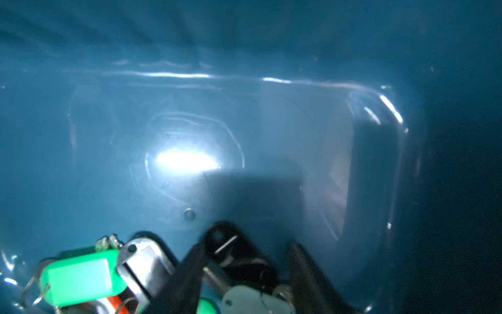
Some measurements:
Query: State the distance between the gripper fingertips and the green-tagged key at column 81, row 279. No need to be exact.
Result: 0.10m
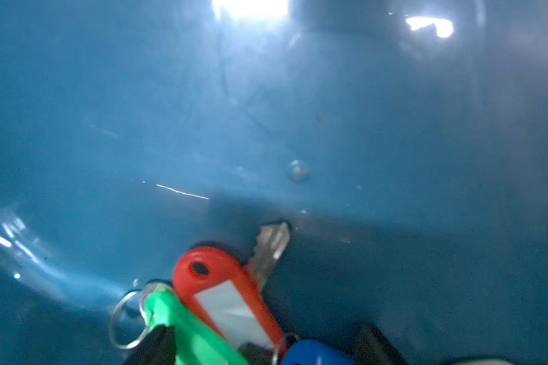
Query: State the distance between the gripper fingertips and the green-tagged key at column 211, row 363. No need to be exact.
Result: 0.02m
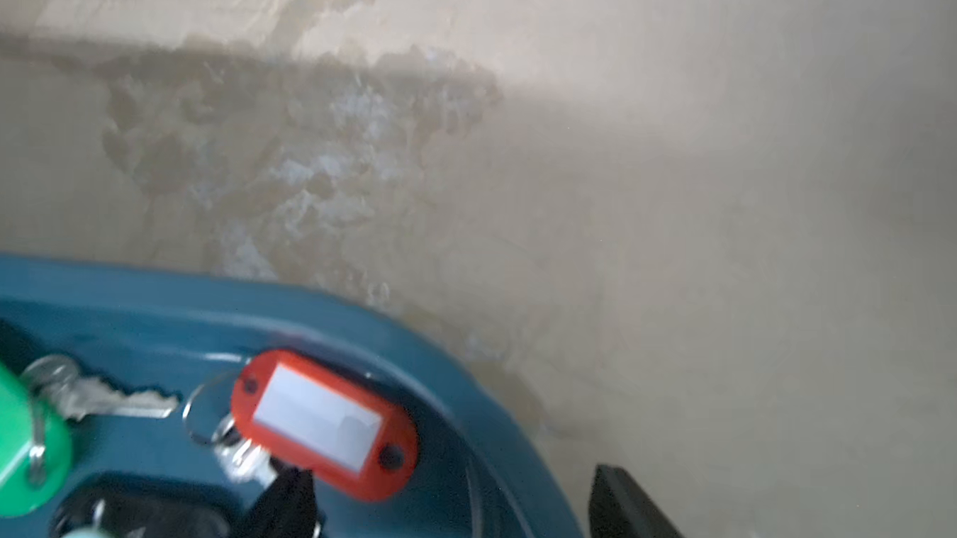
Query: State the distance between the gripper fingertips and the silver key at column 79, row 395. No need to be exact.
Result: 0.11m
